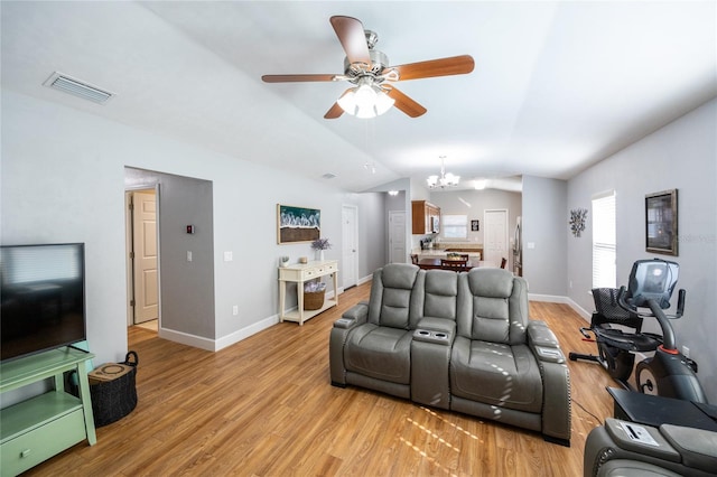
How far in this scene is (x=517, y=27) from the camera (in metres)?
1.74

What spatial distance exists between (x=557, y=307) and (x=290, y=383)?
507 cm

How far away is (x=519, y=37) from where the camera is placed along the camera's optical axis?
1.82m

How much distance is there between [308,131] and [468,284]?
8.60 feet

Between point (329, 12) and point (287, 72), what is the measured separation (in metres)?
0.75

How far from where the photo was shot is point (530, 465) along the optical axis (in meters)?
1.83

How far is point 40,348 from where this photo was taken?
6.24 ft

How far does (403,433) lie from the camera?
2.13 m

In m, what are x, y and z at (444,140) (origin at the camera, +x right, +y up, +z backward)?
(1.18, 1.35, -3.96)

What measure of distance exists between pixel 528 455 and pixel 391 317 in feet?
4.91

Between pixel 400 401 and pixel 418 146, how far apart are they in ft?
11.0

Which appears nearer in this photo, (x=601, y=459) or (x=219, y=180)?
(x=601, y=459)

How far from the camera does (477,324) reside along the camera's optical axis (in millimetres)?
2727

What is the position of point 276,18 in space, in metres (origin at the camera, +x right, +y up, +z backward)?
(-0.49, 1.32, -1.73)

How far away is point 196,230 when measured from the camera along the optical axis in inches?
144

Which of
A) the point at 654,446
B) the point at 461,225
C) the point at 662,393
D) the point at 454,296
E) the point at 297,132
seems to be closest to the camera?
the point at 654,446

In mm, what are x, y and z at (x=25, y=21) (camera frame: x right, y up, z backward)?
(-1879, 1222, -1621)

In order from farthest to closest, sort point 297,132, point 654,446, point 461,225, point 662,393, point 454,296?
1. point 461,225
2. point 297,132
3. point 454,296
4. point 662,393
5. point 654,446

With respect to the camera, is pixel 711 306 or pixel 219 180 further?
pixel 219 180

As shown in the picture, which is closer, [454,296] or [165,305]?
[454,296]

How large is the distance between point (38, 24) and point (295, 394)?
123 inches

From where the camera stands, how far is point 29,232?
2.09 m

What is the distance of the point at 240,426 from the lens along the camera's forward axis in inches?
88.4
